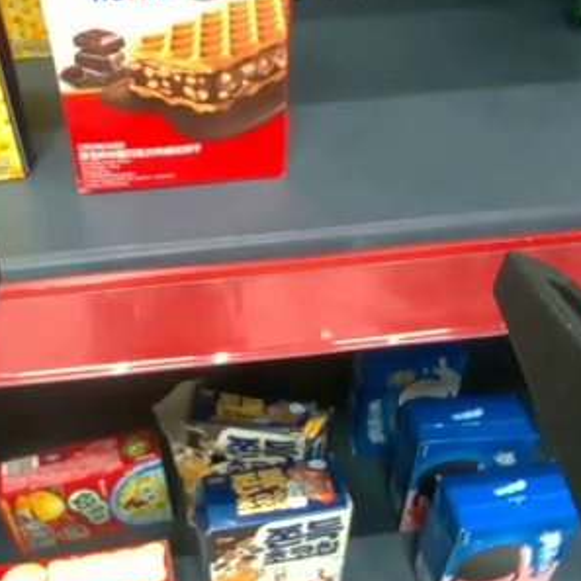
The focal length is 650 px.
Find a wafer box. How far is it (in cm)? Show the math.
Location: (178, 63)
Edge pixels: (55, 68), (288, 68)
Apparent size = 288 - 55 = 233 px
Physical size ≈ 9.5 cm
Distance = focal length × physical size / apparent size = 650 × 9.5 / 233 = 26.5 cm
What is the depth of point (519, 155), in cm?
30.8
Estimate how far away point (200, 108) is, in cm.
27.5
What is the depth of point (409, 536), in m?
0.57
